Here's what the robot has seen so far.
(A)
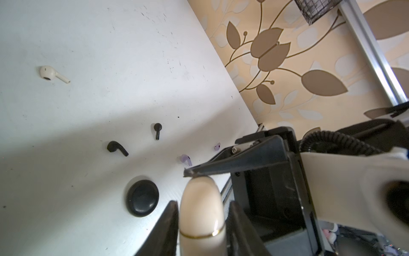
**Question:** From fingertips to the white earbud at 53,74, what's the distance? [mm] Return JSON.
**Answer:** {"answer_mm": 269}

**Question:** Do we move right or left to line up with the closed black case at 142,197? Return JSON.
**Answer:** {"answer": "left"}

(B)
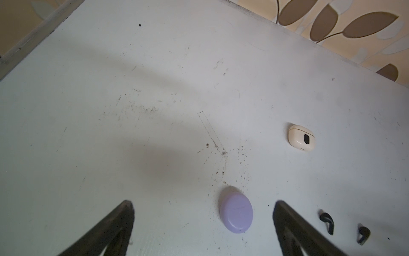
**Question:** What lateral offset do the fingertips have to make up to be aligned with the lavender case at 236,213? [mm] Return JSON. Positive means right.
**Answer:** {"right_mm": 47}

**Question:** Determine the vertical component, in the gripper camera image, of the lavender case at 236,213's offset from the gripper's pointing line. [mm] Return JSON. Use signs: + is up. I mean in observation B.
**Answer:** {"up_mm": -102}

